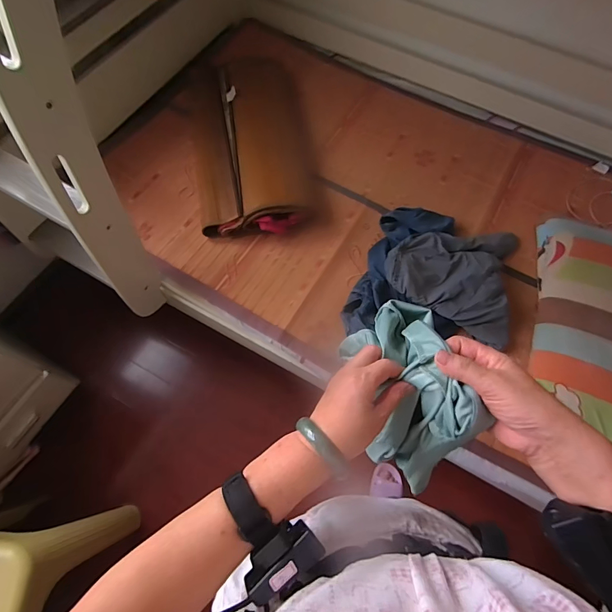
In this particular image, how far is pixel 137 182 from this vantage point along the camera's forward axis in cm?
126.9

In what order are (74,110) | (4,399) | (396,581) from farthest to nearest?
(4,399)
(74,110)
(396,581)

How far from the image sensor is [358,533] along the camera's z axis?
0.372m

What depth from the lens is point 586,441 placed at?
29.3 centimetres

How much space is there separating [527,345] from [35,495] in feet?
5.434

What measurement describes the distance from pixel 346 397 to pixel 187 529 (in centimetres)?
17.3

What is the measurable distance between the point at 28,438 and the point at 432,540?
4.360 feet

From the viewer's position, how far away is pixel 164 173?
130.2 cm

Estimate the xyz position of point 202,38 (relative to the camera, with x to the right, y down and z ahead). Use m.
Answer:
(-0.428, -1.111, 1.516)

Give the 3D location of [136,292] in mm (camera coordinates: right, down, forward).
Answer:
(-489, -40, 1052)

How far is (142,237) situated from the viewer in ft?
3.878

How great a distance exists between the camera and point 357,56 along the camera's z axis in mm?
1593

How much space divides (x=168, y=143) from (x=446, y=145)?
1043 mm

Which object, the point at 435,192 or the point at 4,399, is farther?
the point at 435,192

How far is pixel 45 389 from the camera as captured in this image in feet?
3.787

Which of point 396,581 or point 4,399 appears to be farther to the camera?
point 4,399

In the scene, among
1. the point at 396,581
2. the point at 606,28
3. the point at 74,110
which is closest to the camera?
the point at 396,581

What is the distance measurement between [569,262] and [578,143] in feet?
2.059

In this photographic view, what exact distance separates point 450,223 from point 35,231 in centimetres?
129.8

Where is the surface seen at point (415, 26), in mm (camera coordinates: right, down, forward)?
(431, -1104, 1442)

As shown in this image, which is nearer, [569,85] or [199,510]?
[199,510]

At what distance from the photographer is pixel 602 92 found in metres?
1.292

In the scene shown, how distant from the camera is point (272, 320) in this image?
1077 mm
